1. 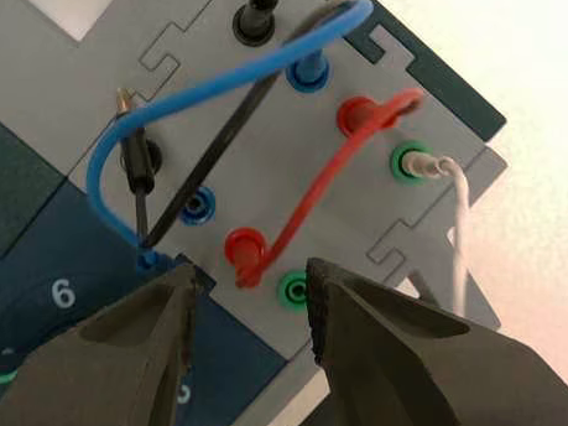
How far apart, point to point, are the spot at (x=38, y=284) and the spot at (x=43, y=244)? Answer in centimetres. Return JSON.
{"estimate_cm": 1.4}
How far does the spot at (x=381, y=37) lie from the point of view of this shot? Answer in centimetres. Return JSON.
{"estimate_cm": 17.3}
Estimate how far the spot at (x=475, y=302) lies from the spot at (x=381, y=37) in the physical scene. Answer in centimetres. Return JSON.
{"estimate_cm": 9.6}
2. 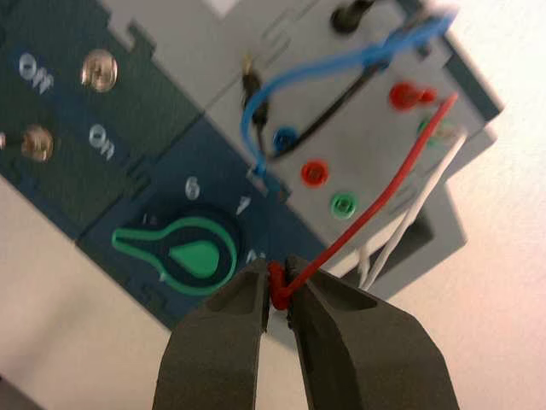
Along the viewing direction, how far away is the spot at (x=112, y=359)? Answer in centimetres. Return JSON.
{"estimate_cm": 33.9}
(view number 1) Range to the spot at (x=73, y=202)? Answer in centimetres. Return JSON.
{"estimate_cm": 17.2}
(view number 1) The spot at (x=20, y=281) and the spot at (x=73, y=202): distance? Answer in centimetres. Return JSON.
{"estimate_cm": 3.4}
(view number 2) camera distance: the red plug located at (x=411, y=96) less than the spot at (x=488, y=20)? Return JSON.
{"estimate": true}
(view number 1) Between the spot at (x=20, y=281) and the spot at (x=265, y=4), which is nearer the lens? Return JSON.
{"estimate": "spot at (x=265, y=4)"}
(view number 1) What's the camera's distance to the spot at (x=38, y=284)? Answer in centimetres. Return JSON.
{"estimate_cm": 17.6}
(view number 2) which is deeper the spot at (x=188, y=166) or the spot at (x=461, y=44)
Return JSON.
{"estimate": "spot at (x=461, y=44)"}
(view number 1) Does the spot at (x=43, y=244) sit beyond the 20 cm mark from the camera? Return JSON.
{"estimate": false}
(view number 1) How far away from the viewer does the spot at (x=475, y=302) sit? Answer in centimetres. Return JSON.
{"estimate_cm": 19.1}
